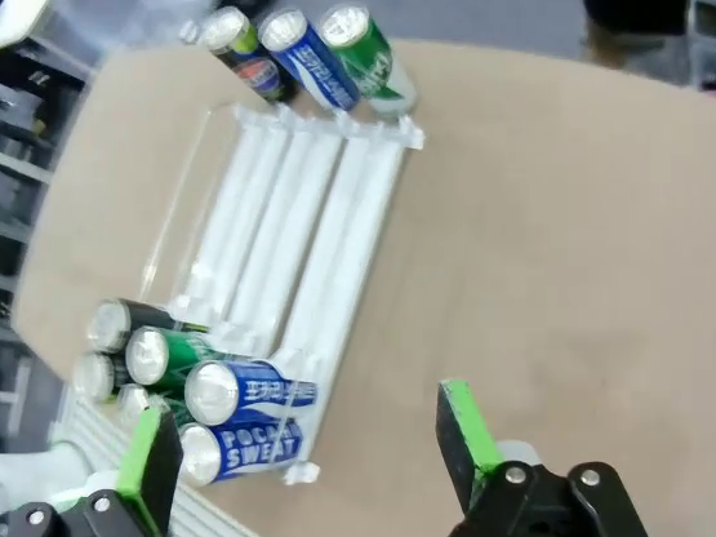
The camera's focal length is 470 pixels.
Prompt: Check if point <235, 497> is closer to camera than point <653, 344>. Answer yes or no.
Response: No

Prompt: Which is farther from the spot the photo was taken from, point <636, 137> or point <281, 492>?
Response: point <281, 492>

Prompt: Could you tell me how far apart point <636, 137> and point <235, 497> really are in centimeters?
Response: 57.4

Prompt: Estimate how far from the lens point <636, 84> is. Use centimeters.
Response: 40.0

